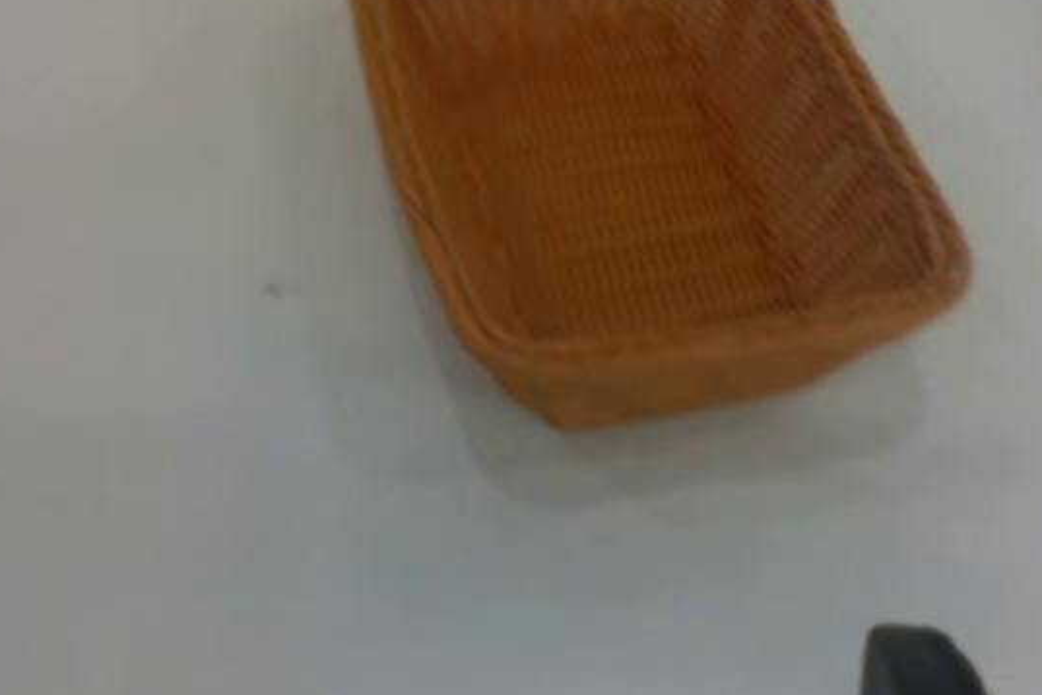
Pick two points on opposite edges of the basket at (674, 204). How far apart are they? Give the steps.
Real size ≈ 19.9 cm
Edge pixels: (401, 201), (883, 99)
Size in the image = sqrt((883 - 401)^2 + (201 - 99)^2) = 493 px
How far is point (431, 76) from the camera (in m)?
0.58
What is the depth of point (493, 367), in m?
0.42
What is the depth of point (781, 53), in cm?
53.7
